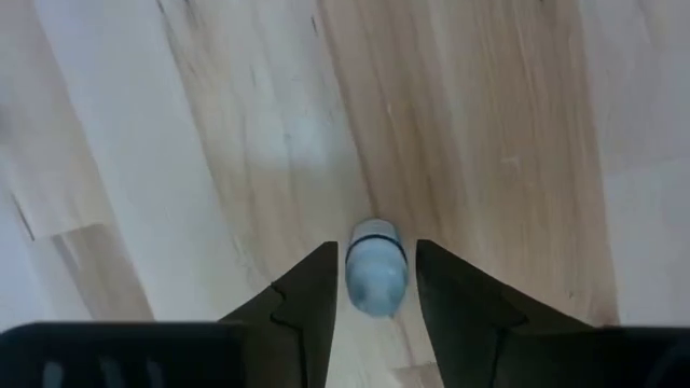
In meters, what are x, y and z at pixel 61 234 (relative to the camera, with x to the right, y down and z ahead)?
(-0.115, 0.015, 0.138)

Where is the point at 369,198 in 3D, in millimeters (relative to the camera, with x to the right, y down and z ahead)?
(8, 1, 124)

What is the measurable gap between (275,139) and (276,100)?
0.013m

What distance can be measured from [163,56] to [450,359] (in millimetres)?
130

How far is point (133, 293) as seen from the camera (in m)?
0.141

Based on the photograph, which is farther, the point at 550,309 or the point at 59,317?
the point at 59,317

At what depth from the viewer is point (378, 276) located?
0.094 m

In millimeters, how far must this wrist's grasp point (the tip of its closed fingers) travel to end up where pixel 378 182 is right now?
28

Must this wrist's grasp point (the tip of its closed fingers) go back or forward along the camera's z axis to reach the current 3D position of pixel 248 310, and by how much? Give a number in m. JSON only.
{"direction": "back", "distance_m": 0.045}

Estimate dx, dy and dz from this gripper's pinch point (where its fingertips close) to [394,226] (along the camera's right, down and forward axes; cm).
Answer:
(0.6, -0.9, 1.3)

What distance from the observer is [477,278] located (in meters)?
0.078

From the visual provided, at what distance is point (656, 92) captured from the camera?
0.110m

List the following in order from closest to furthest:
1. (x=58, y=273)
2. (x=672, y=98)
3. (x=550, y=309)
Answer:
(x=550, y=309)
(x=672, y=98)
(x=58, y=273)

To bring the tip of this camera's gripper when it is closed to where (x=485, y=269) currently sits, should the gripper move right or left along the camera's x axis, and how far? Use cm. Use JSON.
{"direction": "right", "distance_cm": 4.0}

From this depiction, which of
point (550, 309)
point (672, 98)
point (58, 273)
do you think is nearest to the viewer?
point (550, 309)

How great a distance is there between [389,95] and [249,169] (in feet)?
0.183

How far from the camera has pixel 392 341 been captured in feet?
0.441

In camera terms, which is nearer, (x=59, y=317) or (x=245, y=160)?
(x=245, y=160)

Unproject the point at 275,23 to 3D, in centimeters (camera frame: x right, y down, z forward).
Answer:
(-2.4, -5.8, 11.6)

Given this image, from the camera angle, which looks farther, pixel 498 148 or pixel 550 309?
pixel 498 148

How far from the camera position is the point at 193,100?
12.3 cm

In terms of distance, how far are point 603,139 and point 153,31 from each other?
0.513ft

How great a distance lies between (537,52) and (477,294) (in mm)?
85

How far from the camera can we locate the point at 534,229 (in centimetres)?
12.1

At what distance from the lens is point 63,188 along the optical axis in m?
0.134

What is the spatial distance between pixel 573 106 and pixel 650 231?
0.051 metres

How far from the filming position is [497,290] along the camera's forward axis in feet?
0.238
